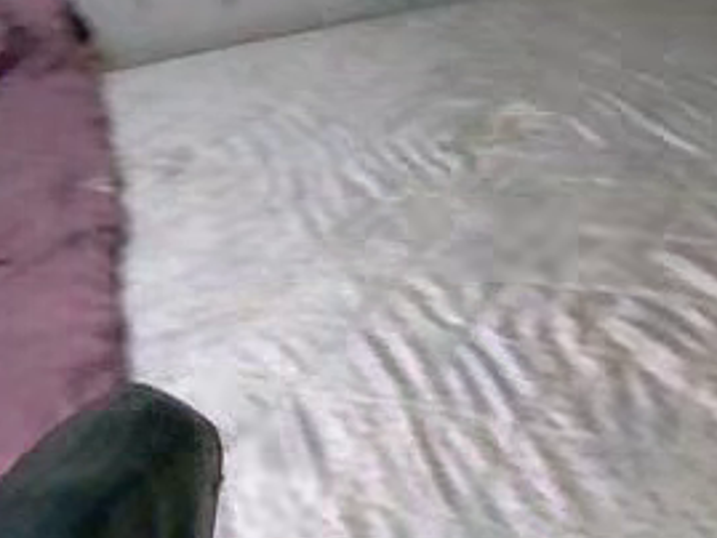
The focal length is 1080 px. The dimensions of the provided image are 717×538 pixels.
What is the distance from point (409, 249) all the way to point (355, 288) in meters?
0.077

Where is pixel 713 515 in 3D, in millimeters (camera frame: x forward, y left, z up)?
(603, -206, -143)

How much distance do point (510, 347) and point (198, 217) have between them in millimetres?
398

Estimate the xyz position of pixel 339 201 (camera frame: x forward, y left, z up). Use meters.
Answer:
(1.053, 0.015, 0.062)

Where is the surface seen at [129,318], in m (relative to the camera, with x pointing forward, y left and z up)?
(0.906, 0.182, -0.042)

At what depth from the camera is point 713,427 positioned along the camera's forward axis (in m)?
0.668

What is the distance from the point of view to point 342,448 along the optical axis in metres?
0.698

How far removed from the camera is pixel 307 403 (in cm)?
75.0

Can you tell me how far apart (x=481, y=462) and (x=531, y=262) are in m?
0.270

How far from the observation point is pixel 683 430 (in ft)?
2.194

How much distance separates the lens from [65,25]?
1.443 metres

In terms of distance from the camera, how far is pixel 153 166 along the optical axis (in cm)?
121.5

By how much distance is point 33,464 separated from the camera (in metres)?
0.085

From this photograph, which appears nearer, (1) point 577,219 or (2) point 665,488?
(2) point 665,488

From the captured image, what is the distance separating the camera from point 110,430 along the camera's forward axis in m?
0.090

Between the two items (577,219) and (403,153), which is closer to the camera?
(577,219)

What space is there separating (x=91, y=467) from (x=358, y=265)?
845 mm

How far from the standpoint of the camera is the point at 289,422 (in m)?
0.734

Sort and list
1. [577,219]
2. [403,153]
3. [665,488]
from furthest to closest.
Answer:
[403,153]
[577,219]
[665,488]

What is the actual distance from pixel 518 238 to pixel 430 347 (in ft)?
0.597

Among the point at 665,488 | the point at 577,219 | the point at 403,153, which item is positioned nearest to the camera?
the point at 665,488

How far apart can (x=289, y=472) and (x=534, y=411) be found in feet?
0.541
